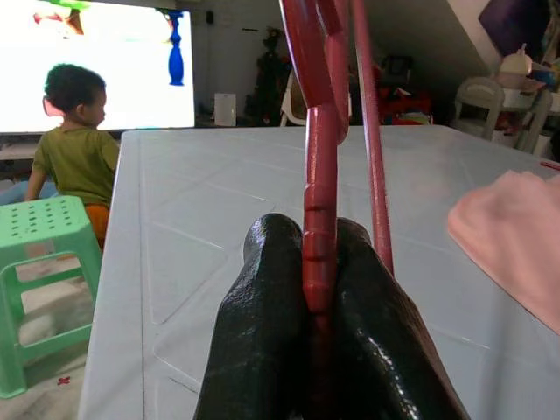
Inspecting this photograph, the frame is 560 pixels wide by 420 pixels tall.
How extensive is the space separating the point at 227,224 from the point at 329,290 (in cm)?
28.2

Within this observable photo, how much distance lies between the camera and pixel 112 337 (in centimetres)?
20.0

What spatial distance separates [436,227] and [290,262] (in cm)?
33.8

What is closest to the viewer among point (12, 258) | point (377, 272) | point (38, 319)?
point (377, 272)

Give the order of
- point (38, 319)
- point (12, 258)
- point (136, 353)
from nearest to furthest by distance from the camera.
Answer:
point (136, 353), point (12, 258), point (38, 319)

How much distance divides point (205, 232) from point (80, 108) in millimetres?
1157

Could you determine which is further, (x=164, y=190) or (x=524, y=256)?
(x=164, y=190)

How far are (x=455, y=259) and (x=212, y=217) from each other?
0.745 feet

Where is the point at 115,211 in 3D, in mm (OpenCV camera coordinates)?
(-163, 1, 343)

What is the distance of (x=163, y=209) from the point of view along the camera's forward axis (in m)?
0.358

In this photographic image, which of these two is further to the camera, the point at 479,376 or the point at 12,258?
the point at 12,258

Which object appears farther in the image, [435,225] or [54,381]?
[54,381]

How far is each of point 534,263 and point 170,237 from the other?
28.7 cm

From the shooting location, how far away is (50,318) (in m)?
1.198

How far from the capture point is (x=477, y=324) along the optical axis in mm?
235

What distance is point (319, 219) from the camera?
67 millimetres

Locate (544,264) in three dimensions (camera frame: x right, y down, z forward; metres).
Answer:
(0.188, 0.039, 0.257)

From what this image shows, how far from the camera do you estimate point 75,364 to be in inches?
40.79

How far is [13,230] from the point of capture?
889 millimetres

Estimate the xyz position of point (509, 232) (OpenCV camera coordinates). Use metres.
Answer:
(0.183, 0.018, 0.289)

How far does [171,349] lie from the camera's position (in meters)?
0.197

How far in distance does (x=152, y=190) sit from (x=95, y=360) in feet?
0.801

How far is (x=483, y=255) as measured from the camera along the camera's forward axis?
0.300m
